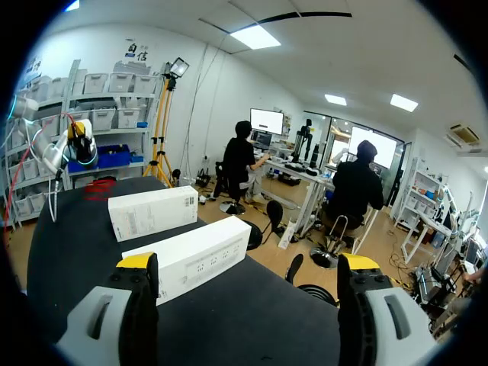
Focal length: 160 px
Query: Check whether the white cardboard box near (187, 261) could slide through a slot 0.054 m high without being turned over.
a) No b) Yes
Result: a)
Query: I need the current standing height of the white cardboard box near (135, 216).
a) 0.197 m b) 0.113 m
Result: b)
